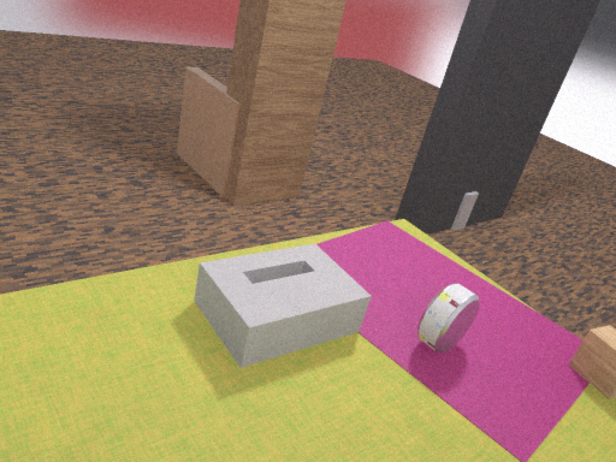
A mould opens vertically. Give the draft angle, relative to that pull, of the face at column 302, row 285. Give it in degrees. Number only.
90
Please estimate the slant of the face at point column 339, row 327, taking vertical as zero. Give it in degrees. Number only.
0
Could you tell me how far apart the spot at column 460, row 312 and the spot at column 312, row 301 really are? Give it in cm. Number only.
17.5
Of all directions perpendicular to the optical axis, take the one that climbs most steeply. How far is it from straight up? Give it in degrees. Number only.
28
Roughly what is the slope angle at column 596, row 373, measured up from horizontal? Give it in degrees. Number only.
90
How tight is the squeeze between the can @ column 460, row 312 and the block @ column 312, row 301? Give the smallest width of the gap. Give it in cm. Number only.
6.5
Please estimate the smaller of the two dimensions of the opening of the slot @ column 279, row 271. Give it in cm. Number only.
2.4
